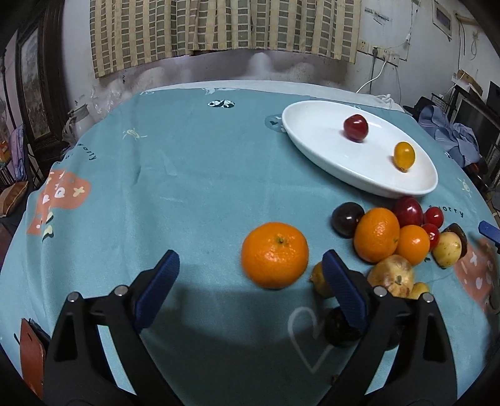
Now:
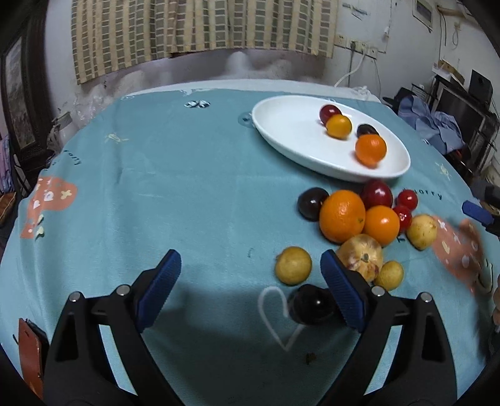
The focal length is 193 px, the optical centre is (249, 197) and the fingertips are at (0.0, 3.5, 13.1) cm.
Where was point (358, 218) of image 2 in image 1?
[393, 238]
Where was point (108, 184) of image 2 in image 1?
[125, 183]
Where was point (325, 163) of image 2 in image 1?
[359, 176]
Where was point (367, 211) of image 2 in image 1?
[401, 230]
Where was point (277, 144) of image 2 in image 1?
[310, 151]
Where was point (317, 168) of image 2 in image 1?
[350, 181]
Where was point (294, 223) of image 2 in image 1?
[326, 238]
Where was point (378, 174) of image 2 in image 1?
[409, 190]
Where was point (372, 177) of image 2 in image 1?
[405, 194]
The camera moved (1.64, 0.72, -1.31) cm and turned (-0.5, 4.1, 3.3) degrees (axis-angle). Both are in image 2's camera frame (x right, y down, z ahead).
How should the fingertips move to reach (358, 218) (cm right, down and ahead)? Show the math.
Match in image 1: (393, 238)
Lens distortion: too large to triangulate
Depth ≈ 13.8 cm
Right of the camera ≈ 8.8 cm
Down from the camera ≈ 1.7 cm
Offset = (right, down, depth) - fingertips = (8.8, 1.7, 13.8) - (0.0, 3.5, 13.1) = (8.8, -1.8, 0.7) cm
Between the fingers? no
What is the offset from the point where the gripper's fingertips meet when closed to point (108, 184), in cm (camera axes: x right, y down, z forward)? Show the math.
Match in image 1: (125, 183)
Lens distortion: too large to triangulate
Depth ≈ 18.1 cm
Right of the camera ≈ -16.6 cm
Down from the camera ≈ -1.6 cm
Offset = (right, down, depth) - fingertips = (-16.6, -1.6, 18.1) - (0.0, 3.5, 13.1) = (-16.6, -5.1, 5.0) cm
Between the fingers? no
